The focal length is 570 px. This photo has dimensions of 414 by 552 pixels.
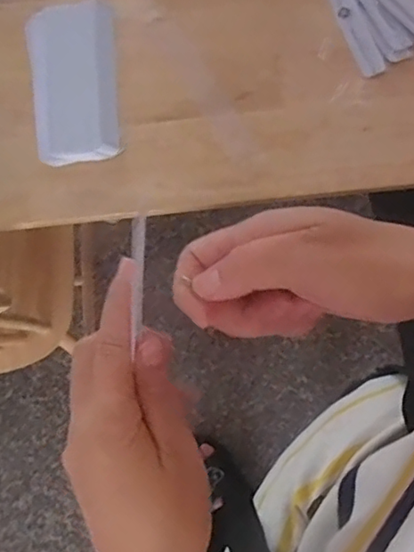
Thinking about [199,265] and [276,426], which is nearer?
[199,265]

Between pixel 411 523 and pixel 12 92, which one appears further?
pixel 12 92

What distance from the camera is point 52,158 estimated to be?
2.112 feet

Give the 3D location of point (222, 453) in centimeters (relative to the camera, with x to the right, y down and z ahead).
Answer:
(3.3, 37.6, 122.0)

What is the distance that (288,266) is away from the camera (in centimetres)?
24.3

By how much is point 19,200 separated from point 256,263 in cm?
47.3

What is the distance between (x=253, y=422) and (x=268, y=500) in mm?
801

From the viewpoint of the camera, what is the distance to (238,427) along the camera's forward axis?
121.7cm

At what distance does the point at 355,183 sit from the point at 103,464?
1.591 feet

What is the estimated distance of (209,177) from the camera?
647 millimetres

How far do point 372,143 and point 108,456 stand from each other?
0.520 meters

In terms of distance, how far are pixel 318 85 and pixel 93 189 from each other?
29.8 cm

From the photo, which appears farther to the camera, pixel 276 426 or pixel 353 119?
pixel 276 426

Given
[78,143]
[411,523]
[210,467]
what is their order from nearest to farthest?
[411,523] < [78,143] < [210,467]

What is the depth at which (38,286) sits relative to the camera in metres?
0.944

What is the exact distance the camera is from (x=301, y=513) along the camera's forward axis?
0.402 m

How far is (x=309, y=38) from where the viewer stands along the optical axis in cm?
69.2

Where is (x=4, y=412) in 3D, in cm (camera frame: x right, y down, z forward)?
(-42.6, 28.6, 122.1)

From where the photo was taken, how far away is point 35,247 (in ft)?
3.066

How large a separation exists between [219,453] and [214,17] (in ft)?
2.862

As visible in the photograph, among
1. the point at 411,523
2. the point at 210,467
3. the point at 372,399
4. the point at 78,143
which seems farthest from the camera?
the point at 210,467

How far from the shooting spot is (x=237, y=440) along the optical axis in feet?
4.004

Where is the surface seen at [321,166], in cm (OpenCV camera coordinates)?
(13.5, -12.8, 65.5)
